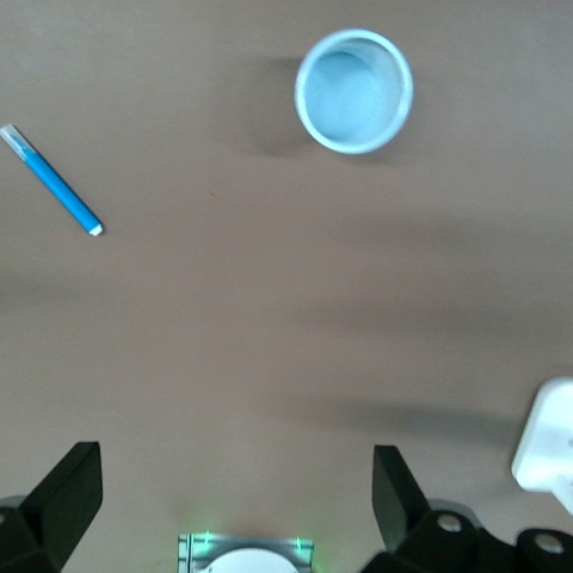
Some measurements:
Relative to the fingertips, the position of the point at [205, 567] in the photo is lower.
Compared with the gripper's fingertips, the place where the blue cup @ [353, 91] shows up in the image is higher.
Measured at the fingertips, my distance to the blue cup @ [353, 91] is 38.7 centimetres.
